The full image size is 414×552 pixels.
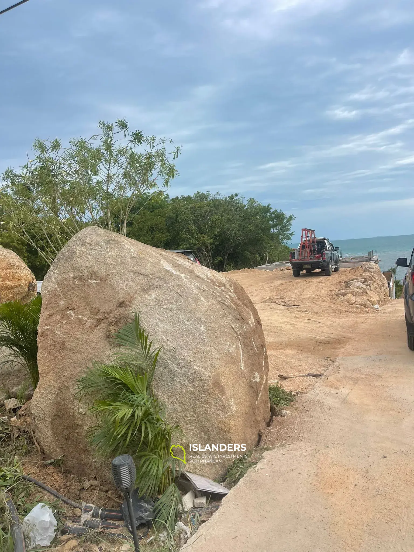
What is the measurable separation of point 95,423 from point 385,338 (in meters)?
6.89

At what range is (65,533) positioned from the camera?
12.7ft

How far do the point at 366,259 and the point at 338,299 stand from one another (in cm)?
1408

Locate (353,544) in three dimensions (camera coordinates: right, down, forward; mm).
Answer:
(1040, 1899, 3127)

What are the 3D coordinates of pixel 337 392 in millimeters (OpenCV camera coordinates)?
(1803, 1603, 6082)

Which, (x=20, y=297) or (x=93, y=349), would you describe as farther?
(x=20, y=297)

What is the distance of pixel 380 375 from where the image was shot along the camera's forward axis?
6.72m

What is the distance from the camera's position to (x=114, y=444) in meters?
3.86

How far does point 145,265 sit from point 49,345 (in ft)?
4.51

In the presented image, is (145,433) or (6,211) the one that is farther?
(6,211)

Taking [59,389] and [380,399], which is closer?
[59,389]

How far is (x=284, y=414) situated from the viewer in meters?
5.40

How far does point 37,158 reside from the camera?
1029 cm

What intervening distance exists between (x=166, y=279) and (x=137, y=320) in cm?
76

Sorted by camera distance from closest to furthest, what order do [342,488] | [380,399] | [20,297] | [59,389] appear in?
[342,488]
[59,389]
[380,399]
[20,297]

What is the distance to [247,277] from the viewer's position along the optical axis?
23.1m

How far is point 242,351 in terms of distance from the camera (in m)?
4.88

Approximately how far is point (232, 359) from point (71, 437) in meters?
1.85

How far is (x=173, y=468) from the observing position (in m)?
4.02

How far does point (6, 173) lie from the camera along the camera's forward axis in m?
11.1

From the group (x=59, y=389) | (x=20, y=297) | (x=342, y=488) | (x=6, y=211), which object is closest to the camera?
(x=342, y=488)

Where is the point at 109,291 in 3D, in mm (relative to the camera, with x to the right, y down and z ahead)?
(-1088, 176, 4930)

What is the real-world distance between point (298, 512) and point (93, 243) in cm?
348
